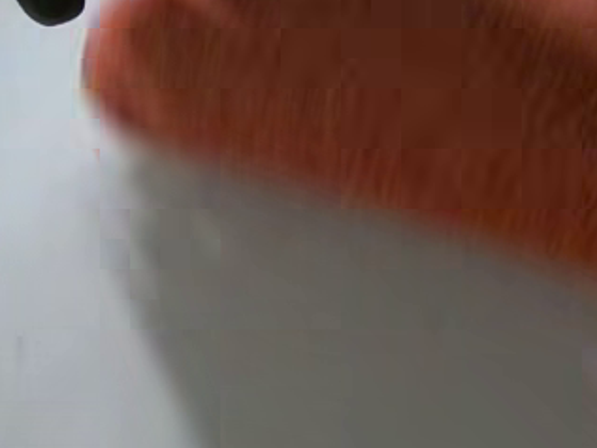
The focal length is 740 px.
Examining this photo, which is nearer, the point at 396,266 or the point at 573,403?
the point at 573,403

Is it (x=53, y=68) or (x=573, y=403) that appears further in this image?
(x=53, y=68)

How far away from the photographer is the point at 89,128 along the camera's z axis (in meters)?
0.263

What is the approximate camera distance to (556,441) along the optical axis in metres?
0.131

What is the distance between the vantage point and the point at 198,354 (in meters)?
0.171

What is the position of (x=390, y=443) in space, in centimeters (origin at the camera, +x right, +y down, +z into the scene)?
(1.7, 4.1, 14.1)

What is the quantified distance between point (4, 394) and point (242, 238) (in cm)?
6.8

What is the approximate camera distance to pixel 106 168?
24.0 cm

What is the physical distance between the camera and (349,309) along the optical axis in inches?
6.49

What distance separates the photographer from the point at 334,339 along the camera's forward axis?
0.161m

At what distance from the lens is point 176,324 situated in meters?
0.180

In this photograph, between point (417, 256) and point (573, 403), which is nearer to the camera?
point (573, 403)

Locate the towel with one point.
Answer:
[492, 104]

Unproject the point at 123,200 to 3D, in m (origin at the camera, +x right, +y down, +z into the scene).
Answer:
(-0.052, -0.007, 0.224)

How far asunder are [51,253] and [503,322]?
13.3 centimetres

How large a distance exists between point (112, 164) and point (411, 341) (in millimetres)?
128

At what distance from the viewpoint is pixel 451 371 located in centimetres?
14.7

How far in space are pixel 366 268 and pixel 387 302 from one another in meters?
0.011
